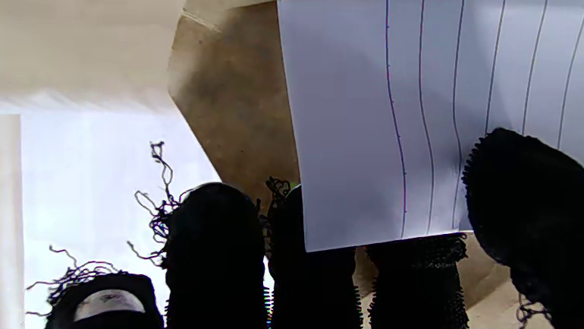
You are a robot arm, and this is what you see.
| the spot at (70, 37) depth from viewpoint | 428 millimeters |
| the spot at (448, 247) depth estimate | 102 millimeters |
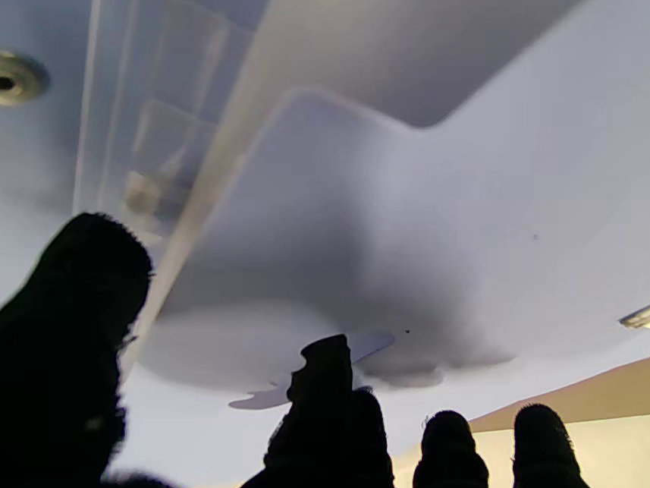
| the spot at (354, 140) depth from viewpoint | 96 millimeters |
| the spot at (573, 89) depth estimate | 84 millimeters |
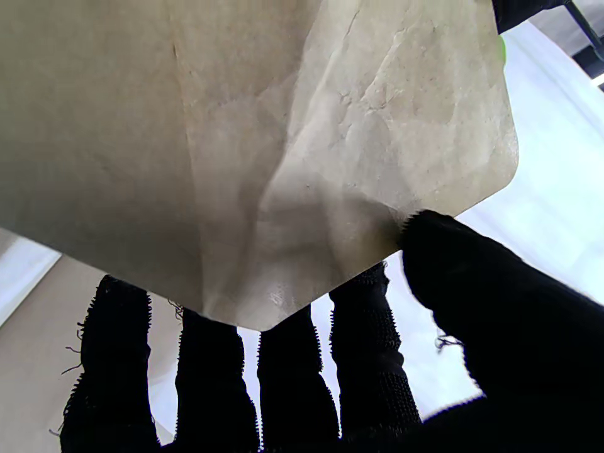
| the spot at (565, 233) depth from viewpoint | 712 millimeters |
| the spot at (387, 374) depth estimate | 98 millimeters |
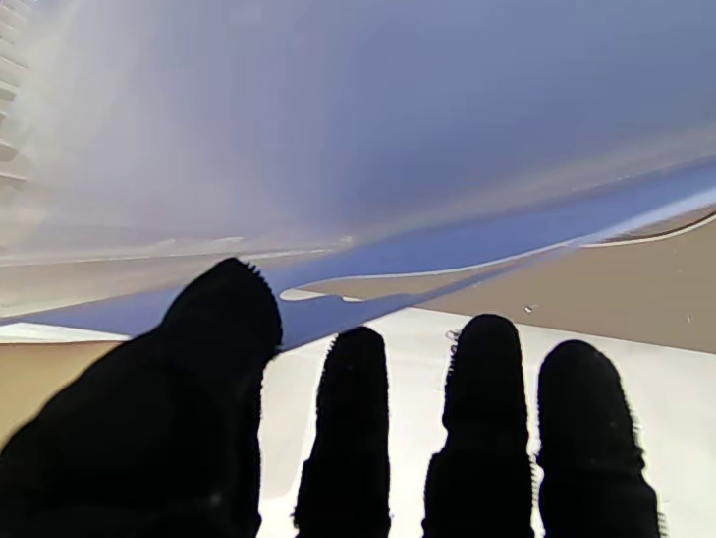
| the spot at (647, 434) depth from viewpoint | 419 millimeters |
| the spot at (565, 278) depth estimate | 383 millimeters |
